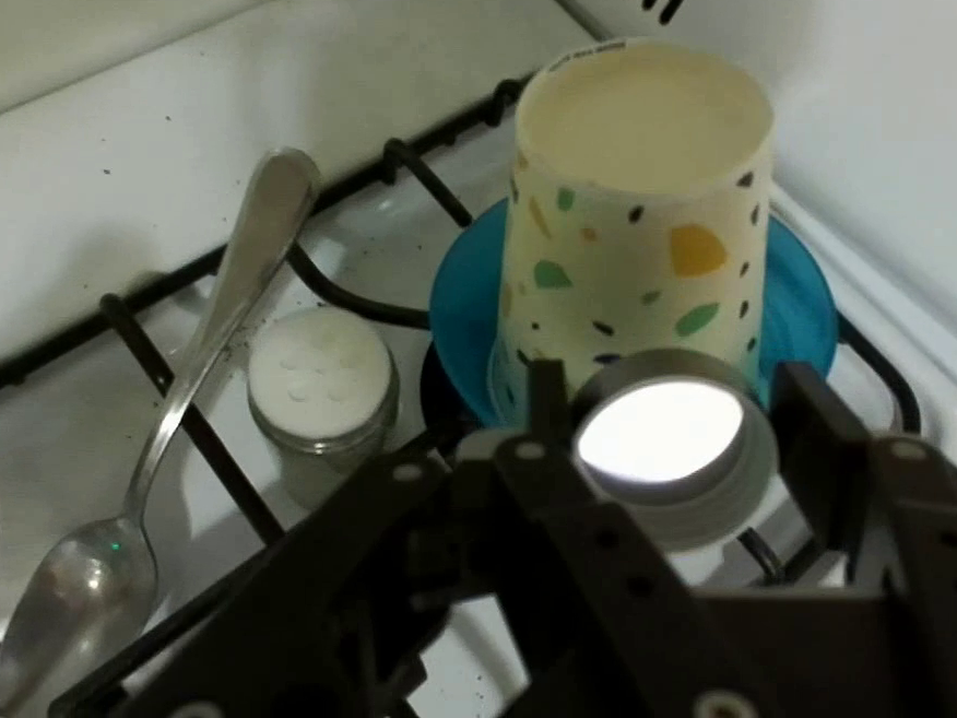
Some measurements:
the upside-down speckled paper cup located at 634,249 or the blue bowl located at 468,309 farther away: the blue bowl
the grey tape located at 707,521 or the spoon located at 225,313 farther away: the spoon
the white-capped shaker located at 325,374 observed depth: 22 cm
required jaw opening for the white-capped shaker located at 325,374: 4 cm
